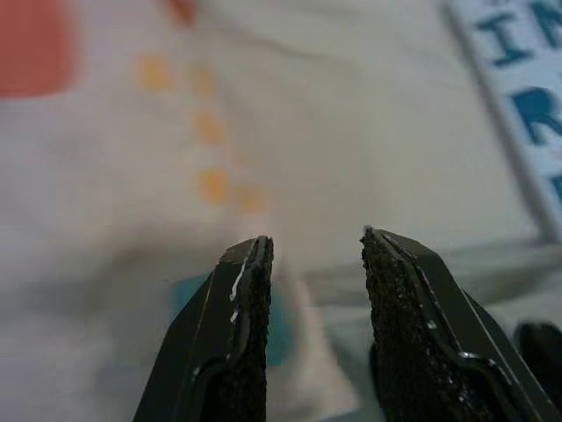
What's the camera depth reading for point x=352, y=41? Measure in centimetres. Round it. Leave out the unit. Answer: 26
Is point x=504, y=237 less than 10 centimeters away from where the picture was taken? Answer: No.
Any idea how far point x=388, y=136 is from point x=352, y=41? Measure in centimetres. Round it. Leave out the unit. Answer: 8
